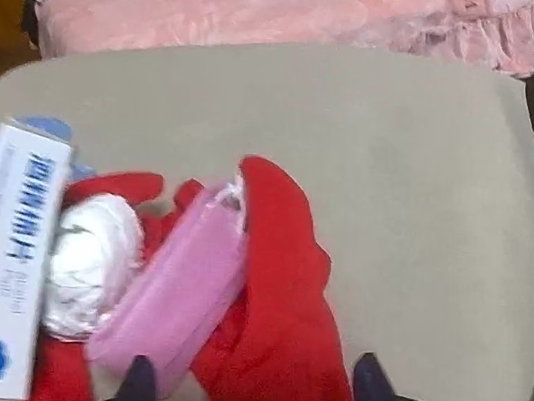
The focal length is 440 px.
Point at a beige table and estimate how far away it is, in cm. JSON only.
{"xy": [431, 207], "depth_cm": 21.1}
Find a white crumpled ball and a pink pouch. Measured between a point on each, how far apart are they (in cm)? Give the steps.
White crumpled ball: at (95, 264), depth ≈ 15.4 cm
Pink pouch: at (169, 307), depth ≈ 15.7 cm
Offset in the image plane ≈ 3.2 cm
Depth offset = 15.7 - 15.4 = 0.3 cm
Distance = √(offset in the image plane² + depth offset²) = √(3.2² + 0.3²) = 3.2 cm
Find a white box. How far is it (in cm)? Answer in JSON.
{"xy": [6, 278], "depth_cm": 14.0}
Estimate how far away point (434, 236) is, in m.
0.199
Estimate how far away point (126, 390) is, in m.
0.099
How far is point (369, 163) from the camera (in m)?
0.242
